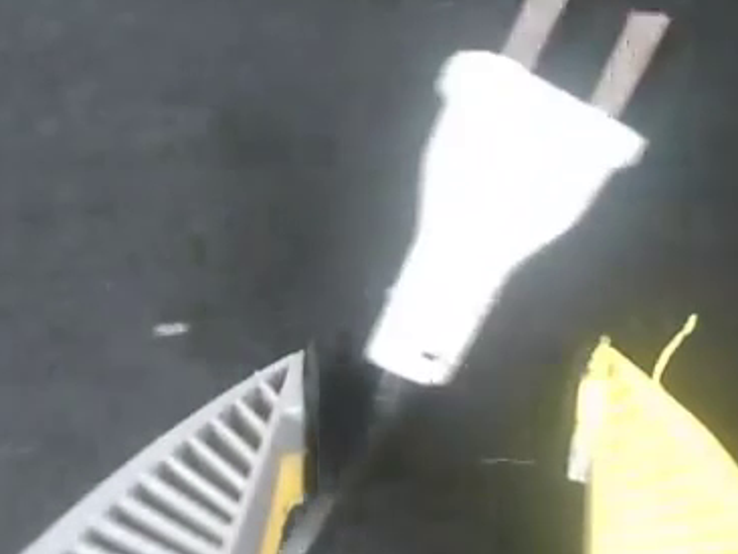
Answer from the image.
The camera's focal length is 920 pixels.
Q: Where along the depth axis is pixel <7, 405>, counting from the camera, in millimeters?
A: 123 mm
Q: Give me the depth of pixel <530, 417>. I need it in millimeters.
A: 122 mm
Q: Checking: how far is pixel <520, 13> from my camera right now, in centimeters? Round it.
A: 12 cm
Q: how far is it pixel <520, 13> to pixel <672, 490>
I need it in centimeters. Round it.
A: 6 cm
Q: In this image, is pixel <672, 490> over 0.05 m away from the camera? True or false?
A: true
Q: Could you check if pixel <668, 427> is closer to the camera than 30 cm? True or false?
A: true
